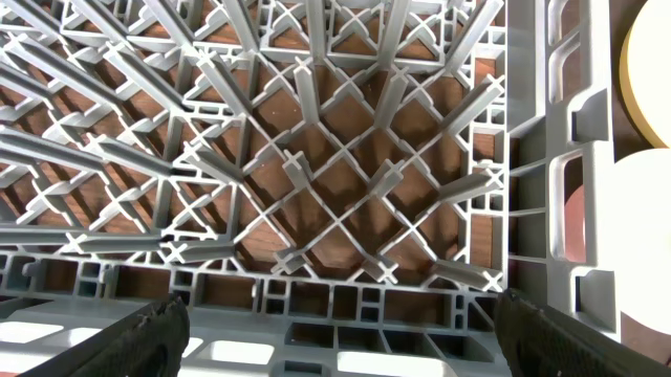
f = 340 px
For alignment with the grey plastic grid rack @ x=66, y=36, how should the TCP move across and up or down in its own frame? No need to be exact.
0.22 metres left / 0.06 metres up.
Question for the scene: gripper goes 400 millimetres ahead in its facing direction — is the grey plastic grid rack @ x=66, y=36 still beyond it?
No.
